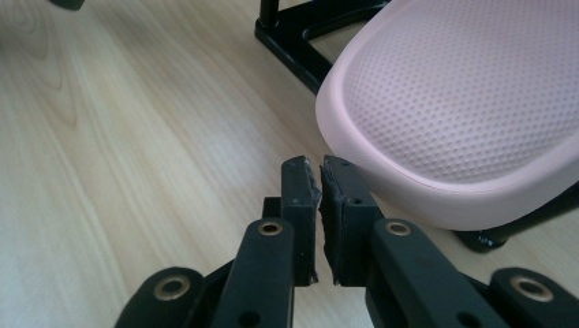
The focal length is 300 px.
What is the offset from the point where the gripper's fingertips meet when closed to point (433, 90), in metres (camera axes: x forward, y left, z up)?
(0.002, -0.047, 0.035)

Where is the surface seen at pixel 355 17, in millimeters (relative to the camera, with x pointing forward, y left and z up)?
(310, -70, 154)

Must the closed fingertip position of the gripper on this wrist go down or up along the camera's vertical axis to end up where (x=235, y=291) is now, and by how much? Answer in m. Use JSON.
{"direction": "down", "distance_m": 0.016}

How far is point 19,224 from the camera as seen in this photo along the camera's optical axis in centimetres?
17.0

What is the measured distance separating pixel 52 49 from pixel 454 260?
1.139 ft

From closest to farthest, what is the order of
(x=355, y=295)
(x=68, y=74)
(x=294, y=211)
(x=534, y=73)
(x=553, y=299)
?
(x=553, y=299), (x=294, y=211), (x=534, y=73), (x=355, y=295), (x=68, y=74)

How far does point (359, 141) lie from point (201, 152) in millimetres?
132

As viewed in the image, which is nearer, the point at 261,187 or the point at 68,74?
the point at 261,187

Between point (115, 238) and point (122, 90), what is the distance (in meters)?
0.120

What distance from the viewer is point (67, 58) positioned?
0.243 metres

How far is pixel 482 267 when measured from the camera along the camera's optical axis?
0.192m

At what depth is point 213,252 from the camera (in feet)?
0.576

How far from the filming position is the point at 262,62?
26.9 centimetres

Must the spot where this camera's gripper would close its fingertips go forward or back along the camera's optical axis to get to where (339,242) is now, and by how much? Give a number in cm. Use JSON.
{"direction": "back", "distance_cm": 3.3}

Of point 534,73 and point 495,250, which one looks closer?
point 534,73

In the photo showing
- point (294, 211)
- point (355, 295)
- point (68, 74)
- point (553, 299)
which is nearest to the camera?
point (553, 299)

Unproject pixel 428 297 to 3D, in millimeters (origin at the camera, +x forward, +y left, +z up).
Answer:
(50, -24, -23)

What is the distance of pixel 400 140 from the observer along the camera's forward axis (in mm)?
107

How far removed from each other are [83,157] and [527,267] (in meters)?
0.305

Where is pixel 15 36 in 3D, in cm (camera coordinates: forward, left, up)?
(24.9, 23.0, 10.7)

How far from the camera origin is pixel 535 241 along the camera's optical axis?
207 mm

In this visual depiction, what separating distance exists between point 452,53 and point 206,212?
157mm

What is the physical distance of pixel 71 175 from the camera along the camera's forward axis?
19.0cm

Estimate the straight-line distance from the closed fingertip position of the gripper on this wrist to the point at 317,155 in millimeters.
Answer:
112

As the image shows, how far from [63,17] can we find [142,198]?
0.209 metres

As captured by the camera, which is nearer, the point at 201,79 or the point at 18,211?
the point at 18,211

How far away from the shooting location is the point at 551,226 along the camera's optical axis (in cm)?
21.6
